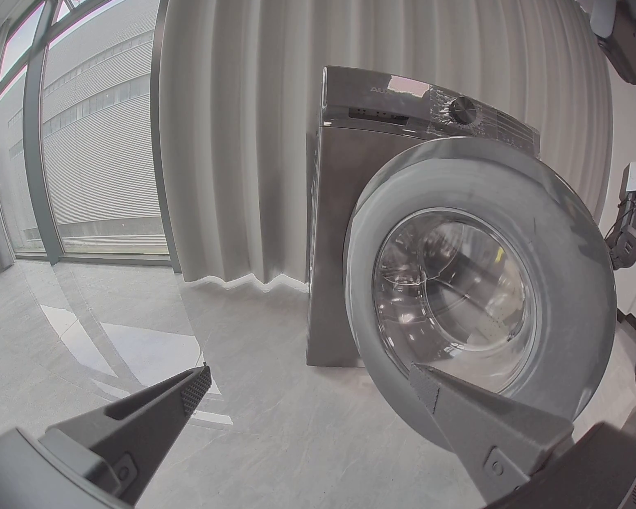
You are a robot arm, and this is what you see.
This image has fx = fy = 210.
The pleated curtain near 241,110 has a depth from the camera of 31.2 in.
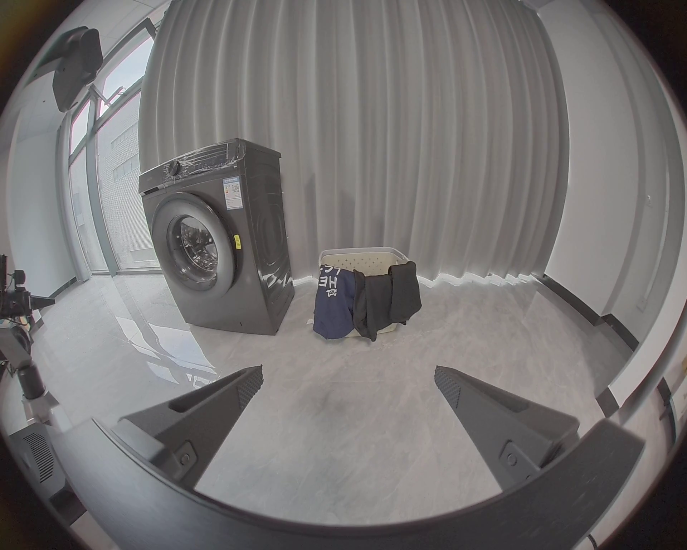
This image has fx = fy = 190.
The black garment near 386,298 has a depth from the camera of 28.3 in.
